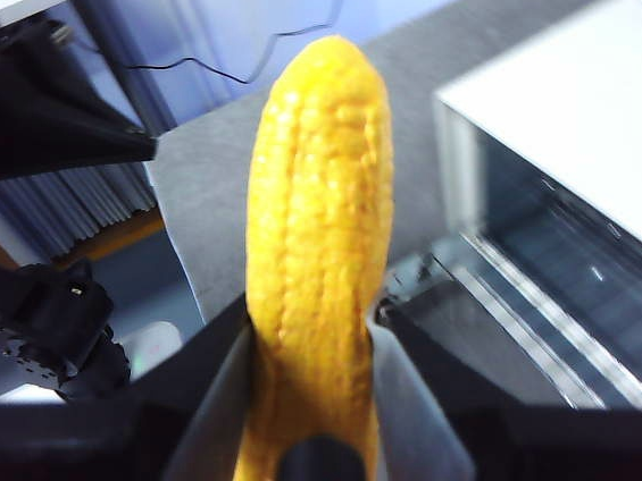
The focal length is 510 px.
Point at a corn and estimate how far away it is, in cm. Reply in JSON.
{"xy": [321, 175], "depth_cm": 10.7}
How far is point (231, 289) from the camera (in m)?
0.57
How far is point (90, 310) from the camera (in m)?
0.48
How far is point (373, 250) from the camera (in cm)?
11.1
